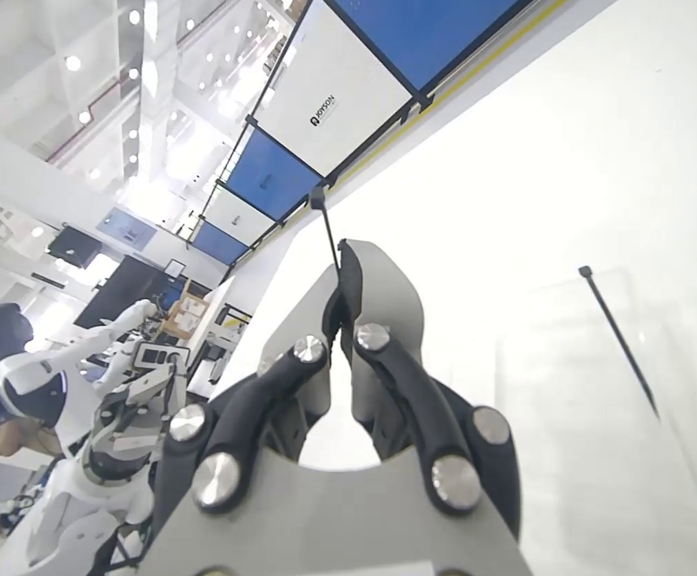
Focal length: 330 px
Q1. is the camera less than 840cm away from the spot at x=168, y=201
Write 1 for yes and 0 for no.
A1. 1

